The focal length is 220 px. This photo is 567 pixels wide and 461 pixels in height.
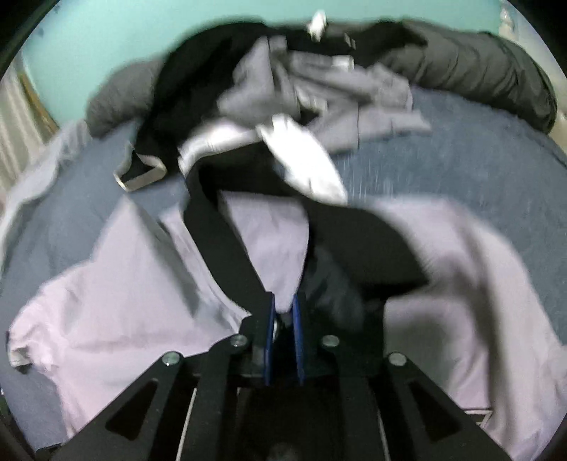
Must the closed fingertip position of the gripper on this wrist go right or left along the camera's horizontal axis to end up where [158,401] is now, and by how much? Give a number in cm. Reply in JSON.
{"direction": "left", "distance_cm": 4.0}

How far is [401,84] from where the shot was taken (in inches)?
12.08

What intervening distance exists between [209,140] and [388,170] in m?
0.227

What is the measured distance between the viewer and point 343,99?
0.291m

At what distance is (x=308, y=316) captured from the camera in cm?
9.4

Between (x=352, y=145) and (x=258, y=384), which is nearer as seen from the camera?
(x=258, y=384)

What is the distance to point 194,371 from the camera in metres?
0.068

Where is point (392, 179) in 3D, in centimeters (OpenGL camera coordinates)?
(12.5, 7.4, -22.3)

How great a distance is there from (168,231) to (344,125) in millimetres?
273

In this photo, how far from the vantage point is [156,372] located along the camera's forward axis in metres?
0.059

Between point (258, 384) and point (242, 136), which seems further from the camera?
point (242, 136)

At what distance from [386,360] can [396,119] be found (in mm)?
354

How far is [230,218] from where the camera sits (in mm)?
193

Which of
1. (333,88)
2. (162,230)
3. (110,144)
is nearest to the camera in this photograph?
(162,230)

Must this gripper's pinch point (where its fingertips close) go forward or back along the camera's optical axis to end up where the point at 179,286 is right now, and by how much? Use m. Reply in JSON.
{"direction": "forward", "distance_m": 0.036}

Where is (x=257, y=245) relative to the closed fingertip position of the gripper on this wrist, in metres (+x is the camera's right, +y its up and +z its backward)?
(-0.022, 0.034, -0.048)

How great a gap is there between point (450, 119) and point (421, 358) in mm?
436

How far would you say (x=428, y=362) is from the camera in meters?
0.108

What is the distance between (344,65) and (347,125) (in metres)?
0.171

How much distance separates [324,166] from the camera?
0.233 m

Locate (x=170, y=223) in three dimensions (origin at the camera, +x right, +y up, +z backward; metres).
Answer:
(-0.116, 0.020, -0.204)

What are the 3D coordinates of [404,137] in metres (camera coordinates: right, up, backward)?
(0.182, 0.160, -0.265)

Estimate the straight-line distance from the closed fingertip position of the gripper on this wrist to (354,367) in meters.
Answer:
0.071

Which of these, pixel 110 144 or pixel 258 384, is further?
pixel 110 144

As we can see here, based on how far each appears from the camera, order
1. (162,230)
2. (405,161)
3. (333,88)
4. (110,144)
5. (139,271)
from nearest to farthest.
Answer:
(139,271) < (162,230) < (405,161) < (333,88) < (110,144)

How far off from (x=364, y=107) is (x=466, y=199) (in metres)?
0.218

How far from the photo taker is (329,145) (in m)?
0.258
